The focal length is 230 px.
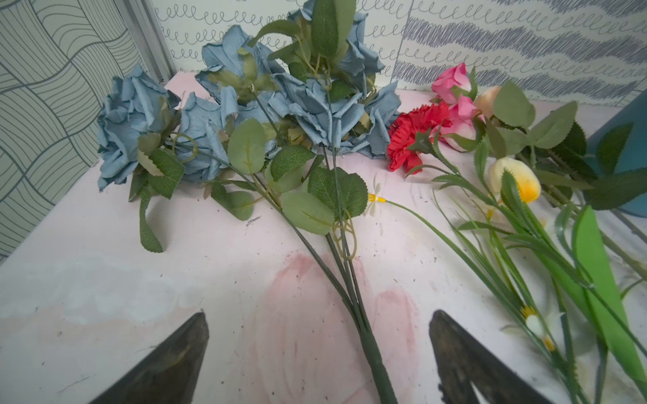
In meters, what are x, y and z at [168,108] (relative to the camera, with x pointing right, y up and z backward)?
(-0.123, 0.067, -0.186)

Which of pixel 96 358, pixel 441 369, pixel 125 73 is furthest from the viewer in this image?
pixel 125 73

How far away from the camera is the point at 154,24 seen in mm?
346

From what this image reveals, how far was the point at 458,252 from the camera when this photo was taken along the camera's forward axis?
17.0 centimetres

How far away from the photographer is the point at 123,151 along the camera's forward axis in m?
0.16

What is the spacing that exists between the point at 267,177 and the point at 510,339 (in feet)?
0.70

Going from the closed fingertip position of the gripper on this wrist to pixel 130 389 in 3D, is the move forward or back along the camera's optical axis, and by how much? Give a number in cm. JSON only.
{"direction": "back", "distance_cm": 3.5}

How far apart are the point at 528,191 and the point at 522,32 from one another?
0.29 metres

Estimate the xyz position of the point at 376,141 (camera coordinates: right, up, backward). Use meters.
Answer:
(0.060, 0.053, -0.236)

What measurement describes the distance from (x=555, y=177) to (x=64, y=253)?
41.0cm

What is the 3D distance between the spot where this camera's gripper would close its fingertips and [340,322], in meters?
0.07

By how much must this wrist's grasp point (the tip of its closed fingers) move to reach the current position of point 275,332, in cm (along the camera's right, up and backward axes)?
(-2.8, -3.3, -5.4)

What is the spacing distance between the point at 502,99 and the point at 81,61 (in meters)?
0.52

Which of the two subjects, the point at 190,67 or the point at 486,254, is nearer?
the point at 486,254

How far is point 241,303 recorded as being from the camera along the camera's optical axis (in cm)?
15.9

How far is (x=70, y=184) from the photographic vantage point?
268 mm

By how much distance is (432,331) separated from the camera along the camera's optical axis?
9.4 centimetres

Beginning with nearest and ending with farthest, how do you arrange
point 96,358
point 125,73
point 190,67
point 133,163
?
point 96,358 < point 133,163 < point 125,73 < point 190,67

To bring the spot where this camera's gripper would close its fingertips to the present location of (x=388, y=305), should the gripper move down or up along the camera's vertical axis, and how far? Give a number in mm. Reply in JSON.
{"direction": "down", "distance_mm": 23}

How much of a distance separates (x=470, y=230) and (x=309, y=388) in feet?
0.59

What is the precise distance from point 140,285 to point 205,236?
0.169ft

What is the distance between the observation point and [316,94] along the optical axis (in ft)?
0.74

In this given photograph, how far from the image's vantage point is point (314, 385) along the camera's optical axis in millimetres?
133

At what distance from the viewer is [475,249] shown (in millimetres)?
189

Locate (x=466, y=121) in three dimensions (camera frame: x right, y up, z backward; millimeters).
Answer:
(164, 78, -251)

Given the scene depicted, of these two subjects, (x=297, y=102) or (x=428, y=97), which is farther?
(x=428, y=97)

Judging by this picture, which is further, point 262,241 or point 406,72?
point 406,72
